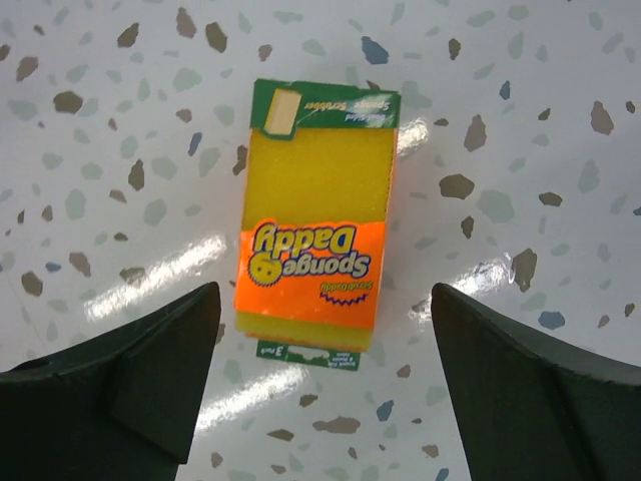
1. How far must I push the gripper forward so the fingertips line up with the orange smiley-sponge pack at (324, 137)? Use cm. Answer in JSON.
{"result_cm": 7.6}
